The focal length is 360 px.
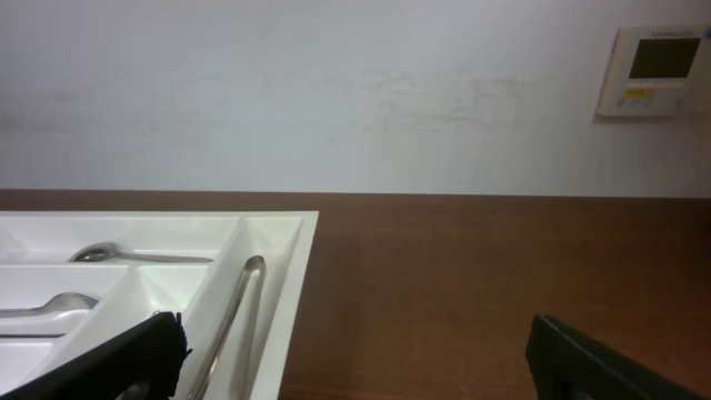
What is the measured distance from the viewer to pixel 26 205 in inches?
24.29

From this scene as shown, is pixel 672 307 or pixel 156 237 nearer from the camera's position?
pixel 672 307

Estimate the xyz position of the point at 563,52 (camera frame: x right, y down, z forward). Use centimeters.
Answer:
(30.9, -21.3, 52.2)

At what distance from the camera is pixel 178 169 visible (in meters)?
0.654

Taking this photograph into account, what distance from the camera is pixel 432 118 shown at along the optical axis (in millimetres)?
582

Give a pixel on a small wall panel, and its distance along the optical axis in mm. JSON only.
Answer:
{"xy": [656, 67], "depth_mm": 513}

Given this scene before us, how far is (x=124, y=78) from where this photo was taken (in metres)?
0.593

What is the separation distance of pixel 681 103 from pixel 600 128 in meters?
0.108

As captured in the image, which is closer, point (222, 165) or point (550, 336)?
point (550, 336)

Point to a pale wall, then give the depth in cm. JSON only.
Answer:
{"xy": [333, 90], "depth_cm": 57.9}

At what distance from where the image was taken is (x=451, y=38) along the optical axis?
530mm

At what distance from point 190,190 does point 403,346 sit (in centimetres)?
50.8

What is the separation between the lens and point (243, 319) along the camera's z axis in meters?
0.360

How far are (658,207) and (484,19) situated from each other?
0.410 metres

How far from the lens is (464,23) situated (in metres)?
0.520

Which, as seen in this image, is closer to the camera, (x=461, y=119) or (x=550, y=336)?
(x=550, y=336)

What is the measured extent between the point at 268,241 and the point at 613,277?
1.358 ft

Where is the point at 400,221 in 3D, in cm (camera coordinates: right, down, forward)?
(7.3, 3.5, 54.4)

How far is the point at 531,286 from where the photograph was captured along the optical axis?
1.319ft
